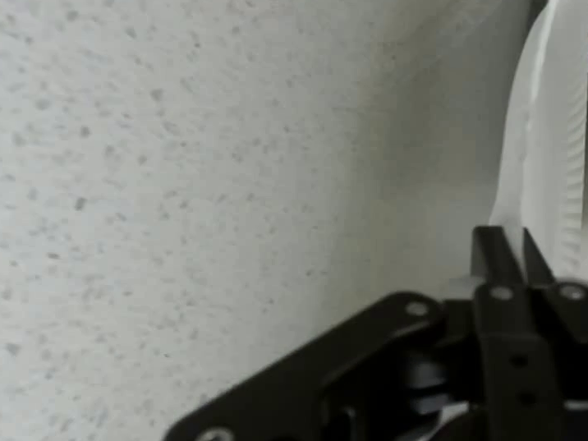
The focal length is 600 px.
Question: Say the depth of the spot at pixel (x=241, y=373). Answer in millimeters. No need to be exact. Use a full sentence.
Answer: In this image, the depth of the spot at pixel (x=241, y=373) is roughly 270 millimeters.

Question: Need depth of the spot at pixel (x=27, y=36) from the camera. Answer in millimeters. No need to be exact. Tell me briefly.
Answer: The depth of the spot at pixel (x=27, y=36) is 147 millimeters.

Question: Which lies at the greater depth: the spot at pixel (x=419, y=398) or the spot at pixel (x=334, y=144)? Use a full sentence.
Answer: Between the spot at pixel (x=419, y=398) and the spot at pixel (x=334, y=144), the greater distance from the camera belongs to the spot at pixel (x=334, y=144).

Question: Ranking the spot at pixel (x=192, y=109) and the spot at pixel (x=296, y=232) by distance from the camera, which comes out farther? Use a full sentence.
Answer: Depth comparison of the spot at pixel (x=192, y=109) and the spot at pixel (x=296, y=232): the farther is the spot at pixel (x=296, y=232).

